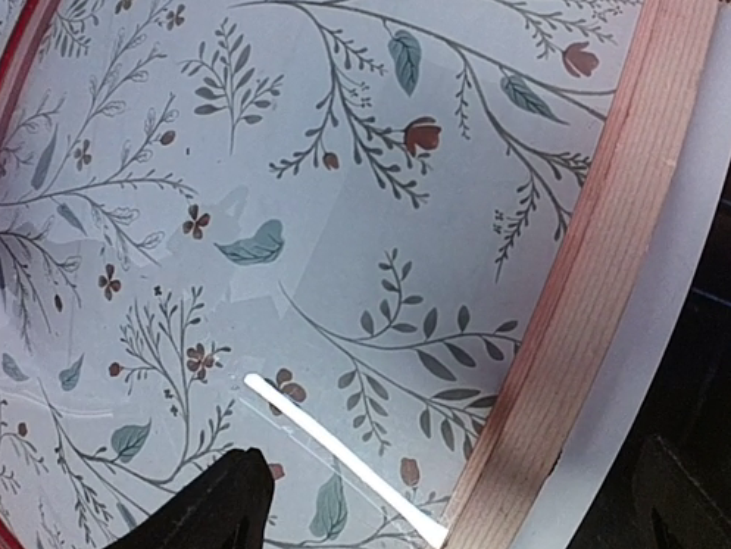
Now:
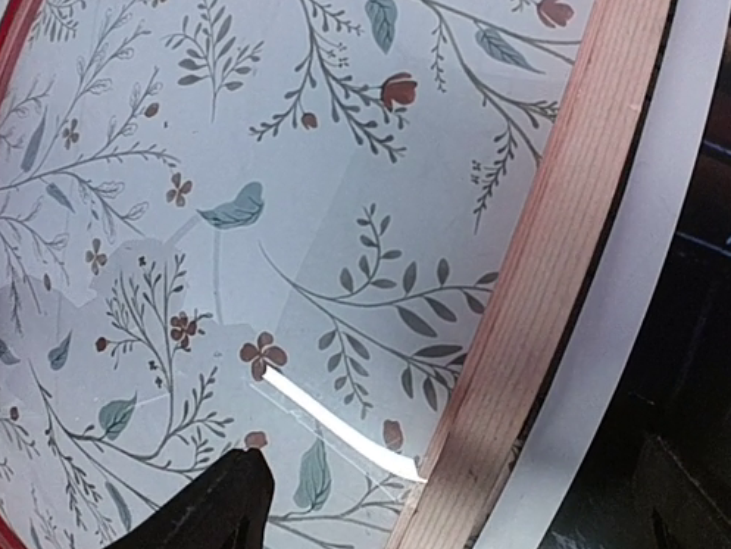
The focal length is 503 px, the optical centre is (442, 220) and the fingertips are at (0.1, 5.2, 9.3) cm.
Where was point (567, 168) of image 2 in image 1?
[603, 221]
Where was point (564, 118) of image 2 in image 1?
[599, 171]
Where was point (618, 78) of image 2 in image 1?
[655, 133]
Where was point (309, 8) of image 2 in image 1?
[331, 43]
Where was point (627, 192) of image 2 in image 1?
[652, 247]
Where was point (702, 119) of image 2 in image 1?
[722, 177]
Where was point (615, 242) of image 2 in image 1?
[636, 295]
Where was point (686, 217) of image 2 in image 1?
[701, 272]
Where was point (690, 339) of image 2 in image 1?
[700, 388]
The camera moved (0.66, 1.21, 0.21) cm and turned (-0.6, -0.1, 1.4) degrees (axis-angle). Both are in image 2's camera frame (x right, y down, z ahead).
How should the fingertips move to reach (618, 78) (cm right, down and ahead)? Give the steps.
In image 1: (655, 133)
Lens distortion: too large to triangulate
Depth by eye ≈ 11.3 cm
Right of the camera ≈ 4.2 cm
Down from the camera ≈ -3.4 cm
From the fingertips = (right, down, depth) - fingertips = (4.2, -3.4, 11.3) - (0.1, 5.2, 9.3) = (4.1, -8.6, 2.0) cm
Would closing now pinch that exact spot? no
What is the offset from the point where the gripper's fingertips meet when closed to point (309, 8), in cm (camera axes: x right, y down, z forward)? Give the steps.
In image 1: (331, 43)
Lens distortion: too large to triangulate
Depth by eye ≈ 15.9 cm
Right of the camera ≈ -4.6 cm
Down from the camera ≈ -7.3 cm
From the fingertips = (right, down, depth) - fingertips = (-4.6, -7.3, 15.9) - (0.1, 5.2, 9.3) = (-4.7, -12.5, 6.6) cm
Would closing now pinch that exact spot? no
